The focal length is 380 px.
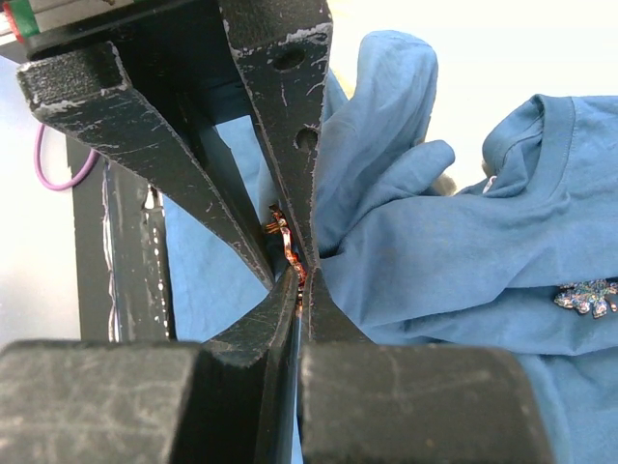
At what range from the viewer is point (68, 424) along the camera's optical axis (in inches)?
1.18

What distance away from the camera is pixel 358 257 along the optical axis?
194 millimetres

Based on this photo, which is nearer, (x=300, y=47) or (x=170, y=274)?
(x=300, y=47)

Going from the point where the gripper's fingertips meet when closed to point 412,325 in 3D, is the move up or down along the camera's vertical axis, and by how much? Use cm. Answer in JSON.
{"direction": "down", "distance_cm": 4.4}

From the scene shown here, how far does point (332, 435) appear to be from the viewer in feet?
0.10

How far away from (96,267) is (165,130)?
1.322 ft

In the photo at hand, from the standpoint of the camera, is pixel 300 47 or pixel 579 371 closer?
pixel 300 47

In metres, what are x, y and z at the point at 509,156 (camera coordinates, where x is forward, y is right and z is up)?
(0.262, 0.134, 0.051)

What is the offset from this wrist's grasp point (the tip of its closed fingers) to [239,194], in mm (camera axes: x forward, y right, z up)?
(-1, -24, 32)

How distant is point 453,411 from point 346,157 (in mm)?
207

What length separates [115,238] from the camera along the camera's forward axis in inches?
16.79

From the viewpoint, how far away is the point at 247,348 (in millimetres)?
74

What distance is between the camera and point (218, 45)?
0.310ft

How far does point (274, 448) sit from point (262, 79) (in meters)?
0.08

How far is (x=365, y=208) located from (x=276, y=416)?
182 mm

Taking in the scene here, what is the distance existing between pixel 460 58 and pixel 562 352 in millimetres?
245

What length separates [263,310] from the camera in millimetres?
99

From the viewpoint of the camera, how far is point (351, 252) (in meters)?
0.20

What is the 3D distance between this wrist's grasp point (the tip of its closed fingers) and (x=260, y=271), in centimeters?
1.8

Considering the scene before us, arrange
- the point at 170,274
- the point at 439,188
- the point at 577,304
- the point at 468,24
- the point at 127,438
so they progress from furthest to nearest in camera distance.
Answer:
the point at 170,274
the point at 468,24
the point at 439,188
the point at 577,304
the point at 127,438

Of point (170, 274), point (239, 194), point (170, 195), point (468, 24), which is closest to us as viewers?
point (170, 195)

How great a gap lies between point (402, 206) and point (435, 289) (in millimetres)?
55

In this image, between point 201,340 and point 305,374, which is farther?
point 201,340

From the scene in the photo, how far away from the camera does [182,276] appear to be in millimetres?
380

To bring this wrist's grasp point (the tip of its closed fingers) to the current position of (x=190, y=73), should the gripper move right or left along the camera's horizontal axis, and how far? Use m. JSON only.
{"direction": "left", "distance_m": 0.030}

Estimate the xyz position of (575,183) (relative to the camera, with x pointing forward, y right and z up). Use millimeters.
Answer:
(266, 183, 33)

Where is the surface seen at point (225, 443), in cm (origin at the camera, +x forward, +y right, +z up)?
(4.4, -1.1, -2.5)
